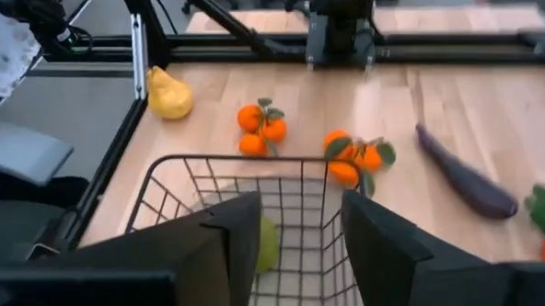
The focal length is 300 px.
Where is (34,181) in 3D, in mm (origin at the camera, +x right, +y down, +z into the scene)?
(-465, 56, 569)

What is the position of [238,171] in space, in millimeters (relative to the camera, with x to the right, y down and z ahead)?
(-51, 28, 454)

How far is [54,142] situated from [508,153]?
818 mm

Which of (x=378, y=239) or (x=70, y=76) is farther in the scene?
(x=70, y=76)

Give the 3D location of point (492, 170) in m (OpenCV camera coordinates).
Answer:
(0.310, 0.025, 0.416)

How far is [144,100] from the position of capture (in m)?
0.570

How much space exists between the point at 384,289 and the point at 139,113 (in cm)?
55.9

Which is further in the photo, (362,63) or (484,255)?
(362,63)

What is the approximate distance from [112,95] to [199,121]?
1.721 m

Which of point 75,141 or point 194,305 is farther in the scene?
point 75,141

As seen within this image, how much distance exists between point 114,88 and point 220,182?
1.889m

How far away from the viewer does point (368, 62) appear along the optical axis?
54.3 cm

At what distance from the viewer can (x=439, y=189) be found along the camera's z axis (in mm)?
406

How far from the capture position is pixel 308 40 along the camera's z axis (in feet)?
1.895

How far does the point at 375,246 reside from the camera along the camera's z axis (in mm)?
81

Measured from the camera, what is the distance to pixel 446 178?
40.7 centimetres

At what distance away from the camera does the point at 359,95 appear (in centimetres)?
52.4

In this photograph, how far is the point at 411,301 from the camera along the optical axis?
66 millimetres

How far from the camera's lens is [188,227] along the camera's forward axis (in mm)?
66

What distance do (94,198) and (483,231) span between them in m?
0.544

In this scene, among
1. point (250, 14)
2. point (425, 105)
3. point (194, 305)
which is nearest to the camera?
point (194, 305)

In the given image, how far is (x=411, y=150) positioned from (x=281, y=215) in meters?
0.222

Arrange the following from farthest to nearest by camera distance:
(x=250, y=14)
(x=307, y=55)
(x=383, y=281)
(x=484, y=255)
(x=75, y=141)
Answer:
(x=75, y=141), (x=250, y=14), (x=307, y=55), (x=484, y=255), (x=383, y=281)
